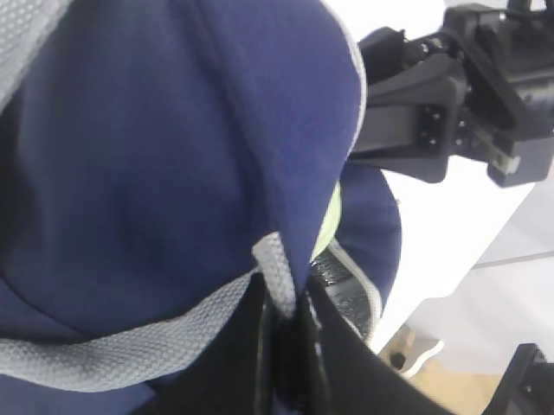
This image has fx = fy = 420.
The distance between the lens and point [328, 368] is 7.3 centimeters.
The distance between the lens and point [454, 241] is 57.0 centimeters.
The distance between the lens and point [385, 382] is 6.9 centimeters.
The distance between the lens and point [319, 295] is 10.1 centimeters.
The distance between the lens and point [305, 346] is 8.5 centimeters.
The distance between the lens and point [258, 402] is 6.3 centimeters.
